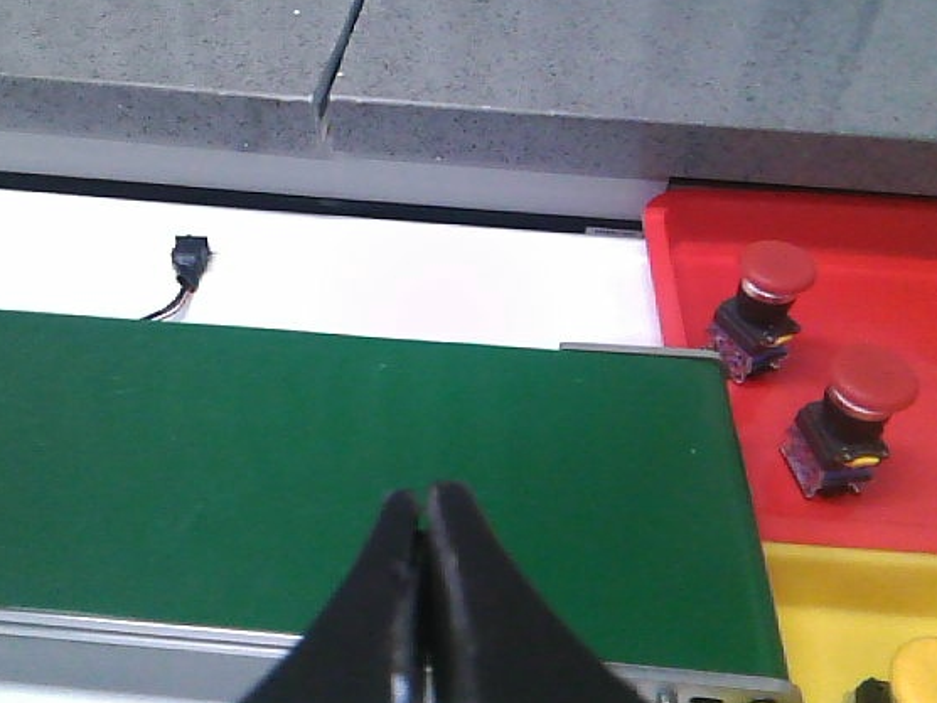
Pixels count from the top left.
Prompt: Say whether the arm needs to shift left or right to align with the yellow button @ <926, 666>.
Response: My answer: right.

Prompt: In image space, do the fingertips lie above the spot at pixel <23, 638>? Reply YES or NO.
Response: YES.

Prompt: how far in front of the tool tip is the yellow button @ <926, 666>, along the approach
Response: 13.1 centimetres in the pointing direction.

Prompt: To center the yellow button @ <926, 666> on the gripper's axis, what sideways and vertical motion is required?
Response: Move the gripper 17.1 centimetres to the right and 13.9 centimetres down.

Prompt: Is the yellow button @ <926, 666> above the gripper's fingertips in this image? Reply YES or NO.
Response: NO.

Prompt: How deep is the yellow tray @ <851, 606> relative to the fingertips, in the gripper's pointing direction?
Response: Still 21.2 centimetres.

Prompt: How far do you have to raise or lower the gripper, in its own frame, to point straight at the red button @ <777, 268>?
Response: In the end effector's frame, the vertical correction needed to align with the red button @ <777, 268> is 5.1 centimetres down.

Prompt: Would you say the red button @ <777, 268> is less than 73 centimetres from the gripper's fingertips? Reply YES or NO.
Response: YES

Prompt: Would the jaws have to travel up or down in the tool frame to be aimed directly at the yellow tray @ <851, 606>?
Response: In the gripper's own frame, pointing straight at the yellow tray @ <851, 606> requires the gripper to move down.

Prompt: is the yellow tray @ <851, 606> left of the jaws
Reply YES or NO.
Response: NO

